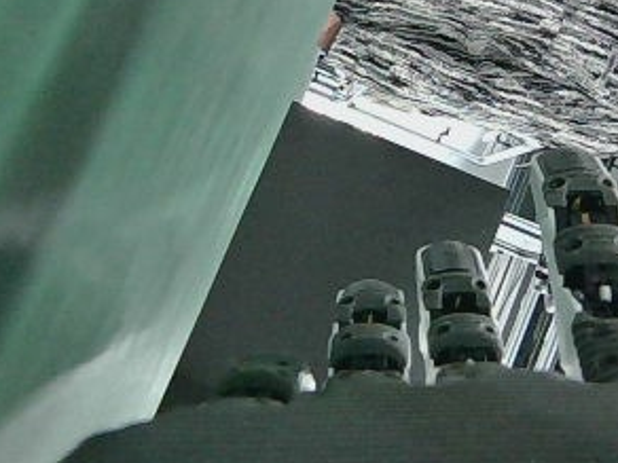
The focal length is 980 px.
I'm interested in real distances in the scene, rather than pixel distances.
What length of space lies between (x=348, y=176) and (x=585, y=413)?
0.58 meters

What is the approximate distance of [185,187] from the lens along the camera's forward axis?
200 mm

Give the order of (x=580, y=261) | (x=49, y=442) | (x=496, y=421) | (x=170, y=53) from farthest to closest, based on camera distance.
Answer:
1. (x=580, y=261)
2. (x=49, y=442)
3. (x=170, y=53)
4. (x=496, y=421)

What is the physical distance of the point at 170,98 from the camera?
140mm

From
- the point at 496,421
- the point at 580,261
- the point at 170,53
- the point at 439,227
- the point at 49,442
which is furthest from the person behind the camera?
the point at 439,227

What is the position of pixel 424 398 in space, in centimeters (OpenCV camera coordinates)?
(1.2, 1.7, 9.9)

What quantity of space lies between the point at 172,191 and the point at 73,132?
8.1cm

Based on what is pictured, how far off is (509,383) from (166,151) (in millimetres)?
73

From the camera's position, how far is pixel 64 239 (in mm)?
116

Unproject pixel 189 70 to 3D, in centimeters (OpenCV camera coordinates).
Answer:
(-1.7, -2.3, 14.4)

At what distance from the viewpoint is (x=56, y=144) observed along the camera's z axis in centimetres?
9.8

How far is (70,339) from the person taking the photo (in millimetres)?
144

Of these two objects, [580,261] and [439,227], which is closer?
[580,261]

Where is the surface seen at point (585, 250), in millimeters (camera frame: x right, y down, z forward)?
(59, 4, 206)

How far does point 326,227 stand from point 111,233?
0.54m

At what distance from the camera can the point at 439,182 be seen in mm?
667

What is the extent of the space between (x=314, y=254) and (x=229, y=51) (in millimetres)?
509

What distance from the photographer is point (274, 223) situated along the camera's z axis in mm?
685

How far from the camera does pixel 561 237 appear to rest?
0.21m

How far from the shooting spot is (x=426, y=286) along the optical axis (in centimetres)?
25.3

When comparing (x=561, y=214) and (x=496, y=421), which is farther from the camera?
(x=561, y=214)

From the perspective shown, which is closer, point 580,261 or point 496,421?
point 496,421
